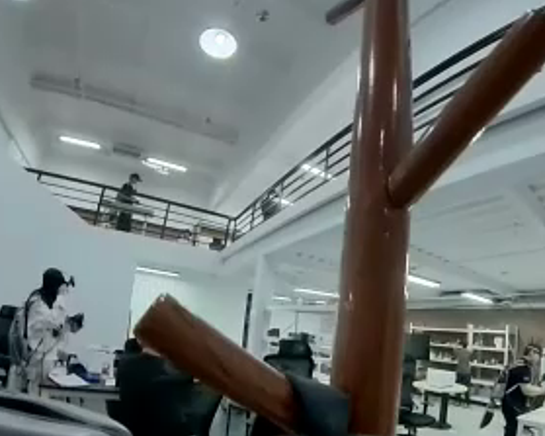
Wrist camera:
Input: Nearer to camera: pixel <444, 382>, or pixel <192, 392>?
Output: pixel <192, 392>
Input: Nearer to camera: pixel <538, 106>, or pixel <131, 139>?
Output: pixel <538, 106>
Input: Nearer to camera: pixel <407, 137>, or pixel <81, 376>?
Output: pixel <407, 137>
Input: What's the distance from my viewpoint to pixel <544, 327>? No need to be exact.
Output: 13 ft
